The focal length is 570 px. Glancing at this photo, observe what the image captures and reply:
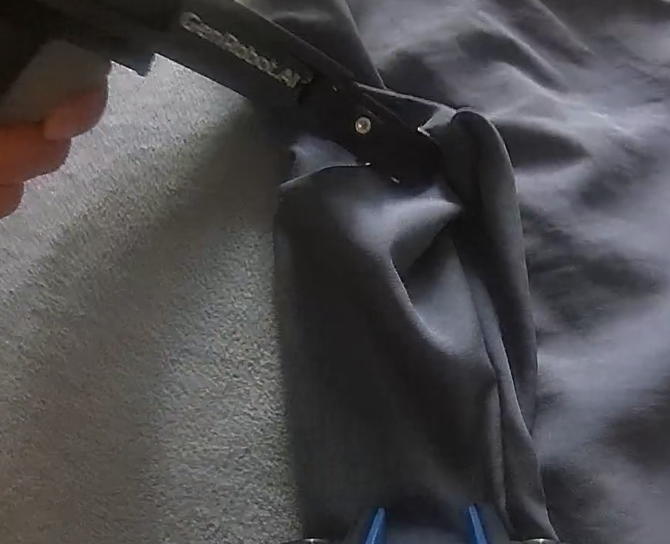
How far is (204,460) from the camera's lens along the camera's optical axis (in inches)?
6.46

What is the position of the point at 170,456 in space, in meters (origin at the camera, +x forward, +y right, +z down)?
(0.165, -0.050, 0.053)

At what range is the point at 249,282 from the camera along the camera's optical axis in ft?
0.625

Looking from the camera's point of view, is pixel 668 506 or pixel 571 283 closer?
pixel 668 506

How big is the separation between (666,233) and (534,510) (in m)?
0.108

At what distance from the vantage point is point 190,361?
179 millimetres

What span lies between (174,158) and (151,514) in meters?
0.128

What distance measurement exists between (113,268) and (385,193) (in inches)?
3.94

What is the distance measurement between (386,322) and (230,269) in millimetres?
71

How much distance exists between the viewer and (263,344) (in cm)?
18.0

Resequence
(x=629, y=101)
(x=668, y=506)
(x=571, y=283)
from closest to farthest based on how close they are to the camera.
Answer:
(x=668, y=506) → (x=571, y=283) → (x=629, y=101)

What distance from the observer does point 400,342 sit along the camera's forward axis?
5.47 inches

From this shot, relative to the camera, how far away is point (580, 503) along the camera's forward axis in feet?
0.437

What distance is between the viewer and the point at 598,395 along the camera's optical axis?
0.481ft

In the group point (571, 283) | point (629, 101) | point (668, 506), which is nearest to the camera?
point (668, 506)

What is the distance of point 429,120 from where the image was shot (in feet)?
0.539

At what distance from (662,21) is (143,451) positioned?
0.283 metres

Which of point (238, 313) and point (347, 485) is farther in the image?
point (238, 313)

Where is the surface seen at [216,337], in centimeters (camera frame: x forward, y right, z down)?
(18.2, -3.7, 2.0)

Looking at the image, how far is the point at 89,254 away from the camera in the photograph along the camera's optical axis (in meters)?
0.200

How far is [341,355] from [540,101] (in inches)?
4.87

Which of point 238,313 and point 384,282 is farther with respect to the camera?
point 238,313

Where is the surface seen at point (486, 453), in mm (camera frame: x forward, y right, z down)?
(127, 35, 41)
